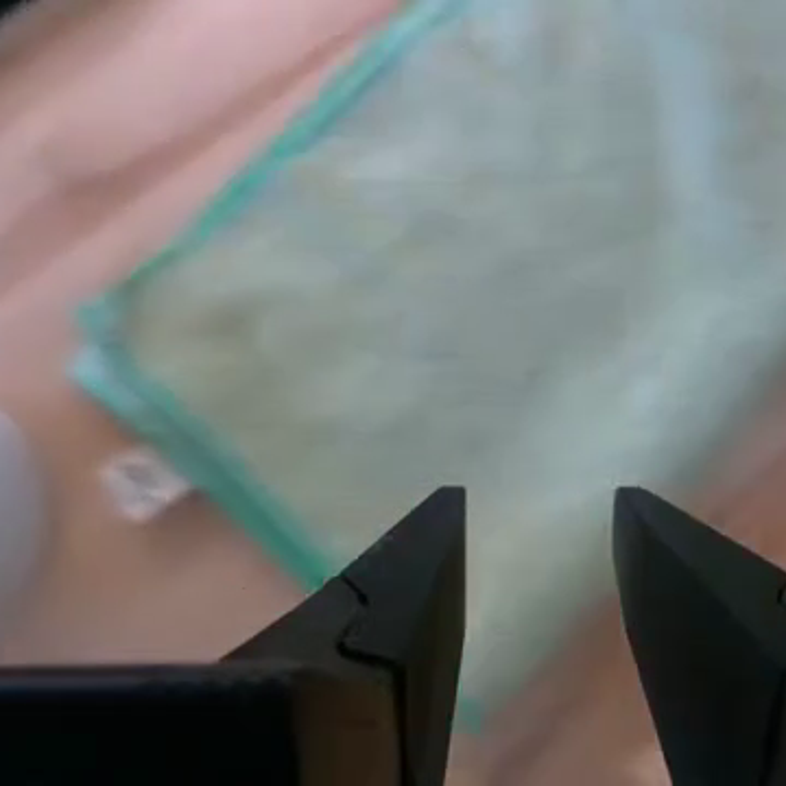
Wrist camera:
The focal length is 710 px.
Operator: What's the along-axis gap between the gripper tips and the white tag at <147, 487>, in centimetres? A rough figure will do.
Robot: 12
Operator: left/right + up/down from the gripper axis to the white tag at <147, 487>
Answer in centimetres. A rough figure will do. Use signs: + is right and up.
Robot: [-13, -5]
